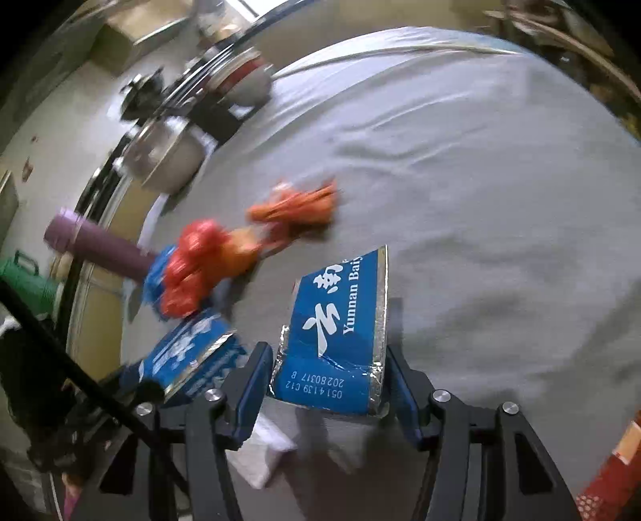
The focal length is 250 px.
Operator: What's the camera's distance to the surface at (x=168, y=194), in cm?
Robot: 42.5
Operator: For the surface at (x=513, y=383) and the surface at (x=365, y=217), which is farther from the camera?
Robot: surface at (x=365, y=217)
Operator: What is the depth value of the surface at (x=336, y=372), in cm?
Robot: 9.8
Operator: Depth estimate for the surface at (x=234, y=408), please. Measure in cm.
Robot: 7.1
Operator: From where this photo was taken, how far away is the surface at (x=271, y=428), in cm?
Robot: 14.3
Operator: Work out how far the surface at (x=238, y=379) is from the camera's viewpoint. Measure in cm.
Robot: 8.6
